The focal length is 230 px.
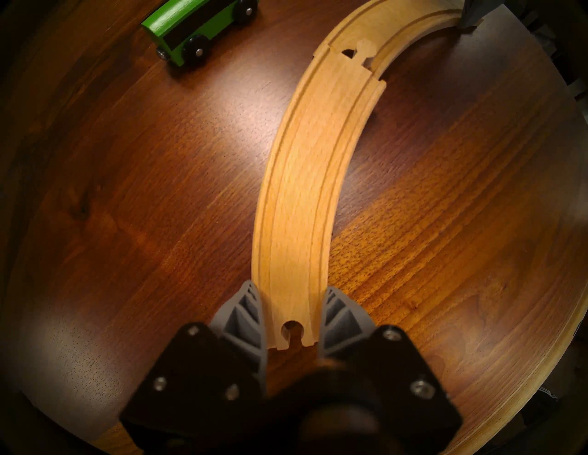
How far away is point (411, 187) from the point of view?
129 mm

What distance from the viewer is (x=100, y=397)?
0.132 m

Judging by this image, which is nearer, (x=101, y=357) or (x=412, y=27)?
(x=412, y=27)

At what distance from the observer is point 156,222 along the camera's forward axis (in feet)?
0.424

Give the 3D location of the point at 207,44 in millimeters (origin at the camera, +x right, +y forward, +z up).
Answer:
(-52, 118, 113)

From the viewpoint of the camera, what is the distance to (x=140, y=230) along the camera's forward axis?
0.425ft

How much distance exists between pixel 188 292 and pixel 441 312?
0.158 metres

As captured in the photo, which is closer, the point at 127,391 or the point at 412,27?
the point at 412,27

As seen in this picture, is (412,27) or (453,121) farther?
(453,121)

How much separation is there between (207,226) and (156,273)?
0.045m

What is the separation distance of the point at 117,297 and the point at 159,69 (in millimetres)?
154

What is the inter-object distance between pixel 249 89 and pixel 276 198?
0.241 feet

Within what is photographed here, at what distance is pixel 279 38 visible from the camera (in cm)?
12.7

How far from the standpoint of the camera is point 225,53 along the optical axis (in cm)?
12.7

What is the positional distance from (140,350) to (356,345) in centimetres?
14.2

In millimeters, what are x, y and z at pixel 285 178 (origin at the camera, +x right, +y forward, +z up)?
(-4, 112, 25)

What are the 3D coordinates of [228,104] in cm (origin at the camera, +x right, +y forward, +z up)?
(-3.9, 12.8, 7.5)

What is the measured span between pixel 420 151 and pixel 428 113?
2.7 centimetres

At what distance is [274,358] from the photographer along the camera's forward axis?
13.1cm

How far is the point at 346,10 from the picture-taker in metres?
0.127

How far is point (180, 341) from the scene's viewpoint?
7.1cm
